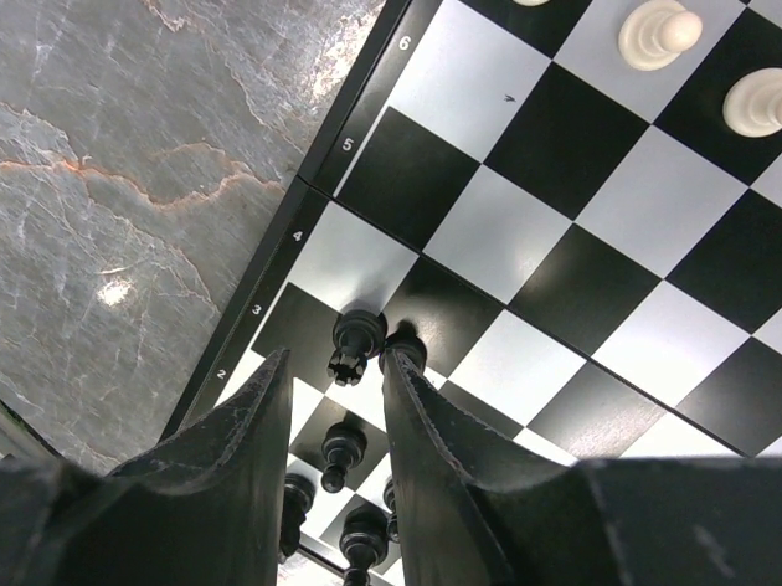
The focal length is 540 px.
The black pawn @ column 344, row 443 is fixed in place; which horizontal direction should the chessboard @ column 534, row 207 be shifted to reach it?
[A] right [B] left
B
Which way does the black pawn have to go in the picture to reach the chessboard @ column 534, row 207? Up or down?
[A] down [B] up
B
